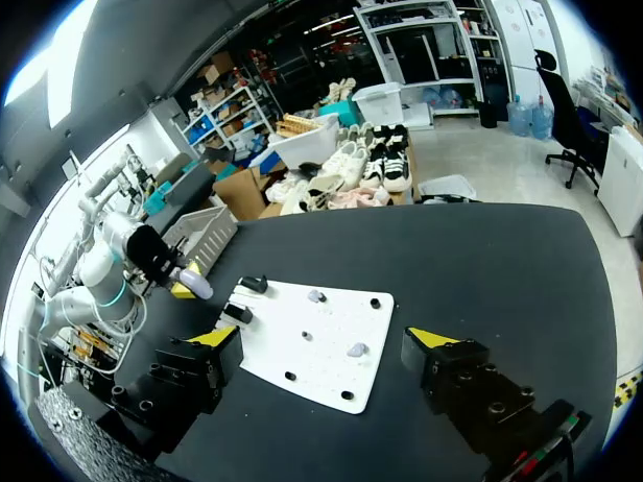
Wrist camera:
Depth comparison between pixel (249,266) and pixel (329,254): which is farther?
The more distant is pixel (249,266).
Give the depth of pixel (364,405) relative to the camera.
Looks like 18.9 cm.
Please report the distance between the lens and pixel (280,198).
It's about 109.0 cm away.
Taking pixel (382,160) as the reference, how far behind it is pixel (236,143) in depth?
About 259.4 cm further away.
What's the range from the camera to pixel (160,343)?
The depth is 40.3 cm.
Based on this photo, what's the distance between pixel (364,405) and pixel (236,143)?
Straight line: 409.4 cm.
